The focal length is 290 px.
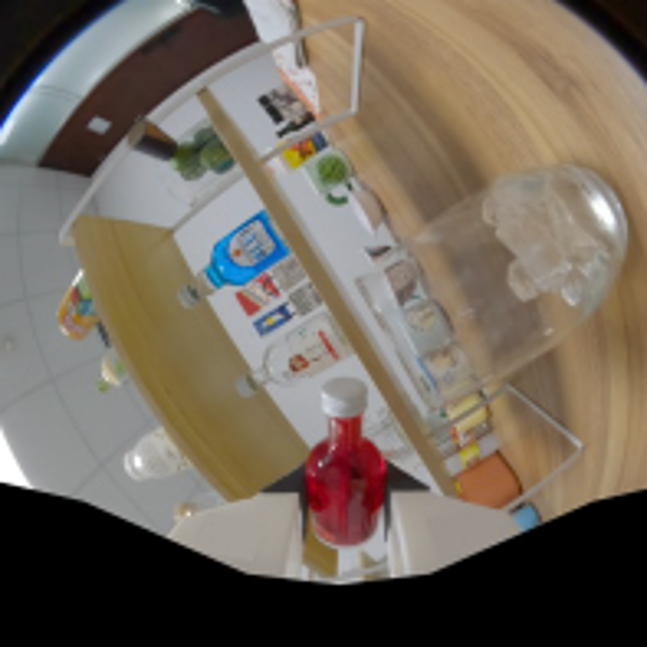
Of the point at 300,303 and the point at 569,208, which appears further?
the point at 300,303

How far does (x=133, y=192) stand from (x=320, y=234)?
184.7 centimetres

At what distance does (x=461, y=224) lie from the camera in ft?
0.275

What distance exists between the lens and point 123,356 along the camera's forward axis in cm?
19.3

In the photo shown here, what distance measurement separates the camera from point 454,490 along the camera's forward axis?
194 mm

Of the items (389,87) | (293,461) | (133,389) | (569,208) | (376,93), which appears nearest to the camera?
(569,208)

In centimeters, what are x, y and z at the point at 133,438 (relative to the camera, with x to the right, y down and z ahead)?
(-130.0, 76.5, 150.0)

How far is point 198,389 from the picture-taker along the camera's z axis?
0.263m

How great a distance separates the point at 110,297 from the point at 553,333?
299 mm

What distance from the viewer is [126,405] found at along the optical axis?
5.276 feet

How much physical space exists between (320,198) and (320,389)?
1.403 m

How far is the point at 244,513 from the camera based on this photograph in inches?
3.04

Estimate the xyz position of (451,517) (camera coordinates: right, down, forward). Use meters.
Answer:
(0.039, 0.061, 0.068)

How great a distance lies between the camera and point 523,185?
0.255ft

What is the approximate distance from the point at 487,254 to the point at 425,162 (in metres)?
0.246

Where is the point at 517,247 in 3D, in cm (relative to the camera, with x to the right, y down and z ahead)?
(6.0, -2.4, 7.2)

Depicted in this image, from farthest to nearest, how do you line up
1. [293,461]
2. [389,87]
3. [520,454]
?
[520,454] > [293,461] > [389,87]

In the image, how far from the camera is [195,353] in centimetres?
29.1

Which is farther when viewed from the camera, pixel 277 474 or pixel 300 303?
pixel 300 303

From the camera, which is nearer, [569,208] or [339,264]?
[569,208]

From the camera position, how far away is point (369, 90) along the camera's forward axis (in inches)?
9.50

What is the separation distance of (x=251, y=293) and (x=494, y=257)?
6.816ft
